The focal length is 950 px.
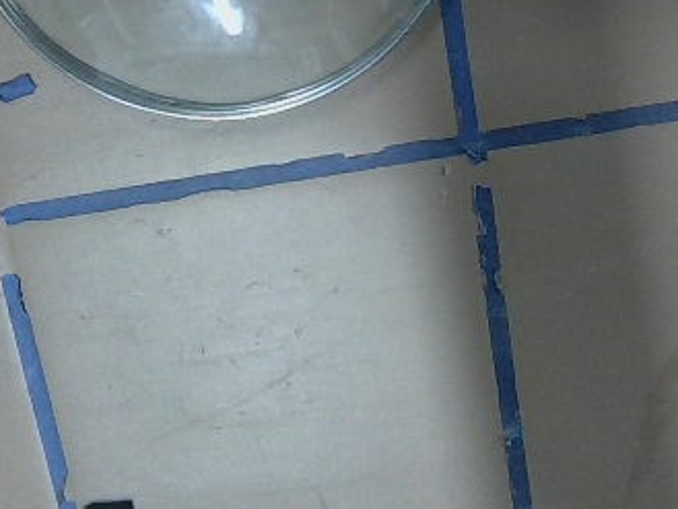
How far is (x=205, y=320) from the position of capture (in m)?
0.490

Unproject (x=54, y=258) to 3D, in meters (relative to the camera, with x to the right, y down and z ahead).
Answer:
(-0.142, 0.002, 0.481)

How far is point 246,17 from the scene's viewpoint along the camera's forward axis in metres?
0.442

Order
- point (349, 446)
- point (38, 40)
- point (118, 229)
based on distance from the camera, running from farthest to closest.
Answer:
point (349, 446) > point (118, 229) > point (38, 40)

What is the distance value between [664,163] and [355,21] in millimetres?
165

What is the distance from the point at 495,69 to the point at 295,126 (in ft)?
0.327

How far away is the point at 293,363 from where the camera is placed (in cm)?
49.6

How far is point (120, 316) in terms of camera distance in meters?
0.490

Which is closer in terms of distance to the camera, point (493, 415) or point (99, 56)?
point (99, 56)

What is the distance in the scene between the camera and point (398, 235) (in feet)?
1.554

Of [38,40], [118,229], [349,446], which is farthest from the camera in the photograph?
[349,446]

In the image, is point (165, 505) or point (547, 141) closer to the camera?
point (547, 141)

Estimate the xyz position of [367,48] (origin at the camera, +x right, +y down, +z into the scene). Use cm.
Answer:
(1.4, -9.8, 44.5)

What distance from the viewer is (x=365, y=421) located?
0.505 metres

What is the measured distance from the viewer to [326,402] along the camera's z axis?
50.2 cm

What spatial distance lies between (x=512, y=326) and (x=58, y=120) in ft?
0.810

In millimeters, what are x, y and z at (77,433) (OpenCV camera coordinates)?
(-137, 93, 511)

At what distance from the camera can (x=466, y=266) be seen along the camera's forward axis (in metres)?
0.478

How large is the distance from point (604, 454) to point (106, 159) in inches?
11.71

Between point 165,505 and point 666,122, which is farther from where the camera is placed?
point 165,505

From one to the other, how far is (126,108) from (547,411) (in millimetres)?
263

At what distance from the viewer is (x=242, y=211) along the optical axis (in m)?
0.471

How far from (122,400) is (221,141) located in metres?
0.148
